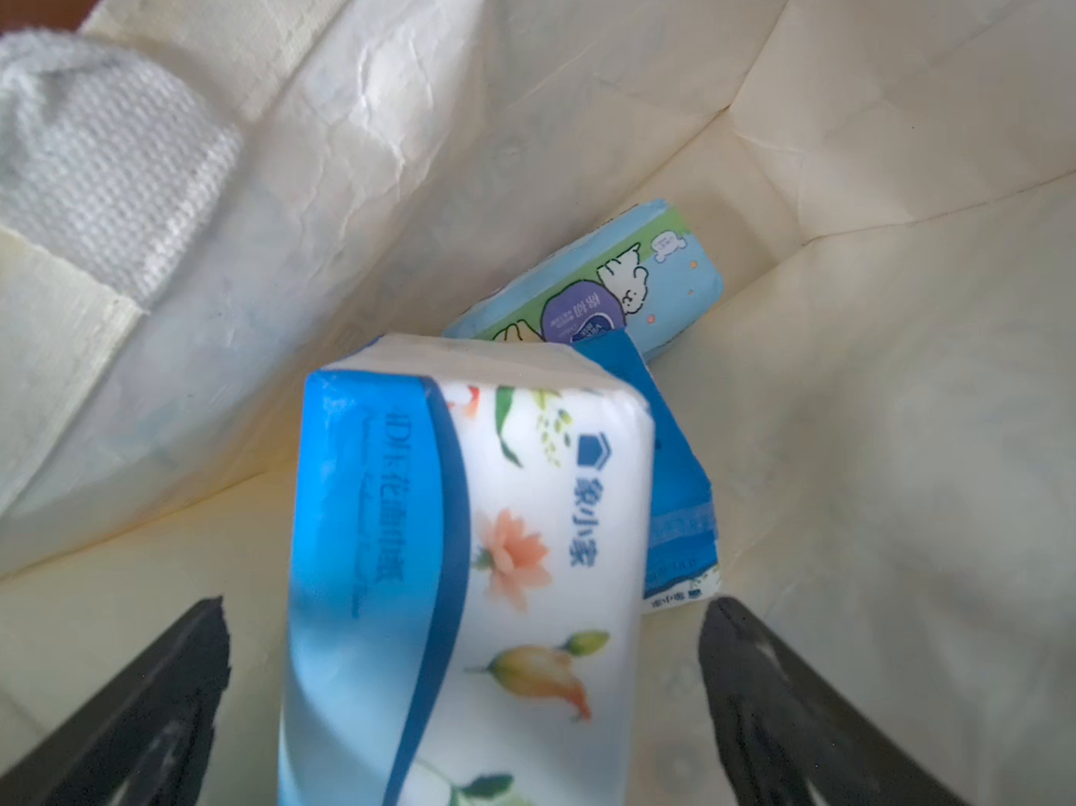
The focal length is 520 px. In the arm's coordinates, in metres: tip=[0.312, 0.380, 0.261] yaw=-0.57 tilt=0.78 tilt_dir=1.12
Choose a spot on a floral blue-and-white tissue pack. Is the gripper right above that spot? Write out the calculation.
Floral blue-and-white tissue pack: at (464, 560)
Where the gripper would land: (470, 630)
Offset right in the picture: about 0.000 m
Offset up in the picture: about 0.012 m
Picture right, in the arm's axes = (cos(yaw), sin(yaw)) = (cos(-0.57), sin(-0.57)) = (0.842, -0.540)
Picture up, in the arm's axes = (-sin(yaw), cos(yaw)) = (0.540, 0.842)
Move = offset right * picture right + offset up * picture up = 0.000 * (0.842, -0.540) + 0.012 * (0.540, 0.842) = (0.006, 0.010) m
New position = tip + move = (0.312, 0.380) + (0.006, 0.010) = (0.318, 0.390) m
Distance to move = sqrt(0.006^2 + 0.010^2) = 0.012 m
Lined up (within 0.02 m)? 0.012 < 0.02, so yes
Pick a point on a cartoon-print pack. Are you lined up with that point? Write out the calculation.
Cartoon-print pack: at (607, 289)
Where the gripper would land: (470, 630)
Offset right in the picture: about 0.054 m
Offset up in the picture: about 0.124 m
Picture right, in the arm's axes = (cos(yaw), sin(yaw)) = (cos(-0.57), sin(-0.57)) = (0.842, -0.540)
Picture up, in the arm's axes = (-sin(yaw), cos(yaw)) = (0.540, 0.842)
Move = offset right * picture right + offset up * picture up = 0.054 * (0.842, -0.540) + 0.124 * (0.540, 0.842) = (0.112, 0.075) m
New position = tip + move = (0.312, 0.380) + (0.112, 0.075) = (0.424, 0.455) m
Distance to move = sqrt(0.112^2 + 0.075^2) = 0.135 m
Lined up (within 0.02 m)? 0.135 >= 0.02, so no
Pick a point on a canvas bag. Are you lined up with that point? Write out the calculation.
Canvas bag: at (867, 118)
Where the gripper would land: (470, 630)
Offset right in the picture: about 0.176 m
Offset up in the picture: about 0.187 m
Picture right, in the arm's axes = (cos(yaw), sin(yaw)) = (cos(-0.57), sin(-0.57)) = (0.842, -0.540)
Picture up, in the arm's axes = (-sin(yaw), cos(yaw)) = (0.540, 0.842)
Move = offset right * picture right + offset up * picture up = 0.176 * (0.842, -0.540) + 0.187 * (0.540, 0.842) = (0.249, 0.062) m
New position = tip + move = (0.312, 0.380) + (0.249, 0.062) = (0.561, 0.442) m
Distance to move = sqrt(0.249^2 + 0.062^2) = 0.257 m
Lined up (within 0.02 m)? 0.257 >= 0.02, so no
